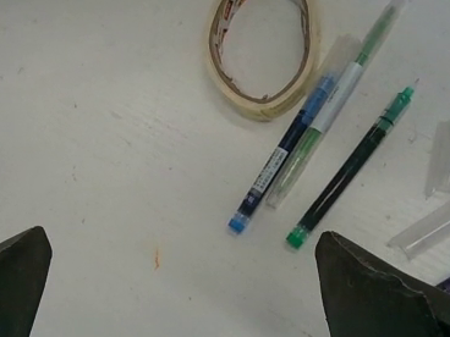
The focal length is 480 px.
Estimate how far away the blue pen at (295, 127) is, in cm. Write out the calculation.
Real size ≈ 14.2 cm
Edges: (232, 229), (353, 37)
Apparent size = sqrt((353 - 232)^2 + (229 - 37)^2) = 227 px
Distance = focal length * real size / apparent size = 480 * 14.2 / 227 = 30.0 cm
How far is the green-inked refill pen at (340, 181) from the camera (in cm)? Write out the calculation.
Real size ≈ 11.7 cm
Edges: (291, 246), (412, 88)
Apparent size = sqrt((412 - 291)^2 + (246 - 88)^2) = 199 px
Distance = focal length * real size / apparent size = 480 * 11.7 / 199 = 28.2 cm
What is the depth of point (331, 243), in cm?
13.7
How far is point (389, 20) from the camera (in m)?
0.300
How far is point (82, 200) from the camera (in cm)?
33.9
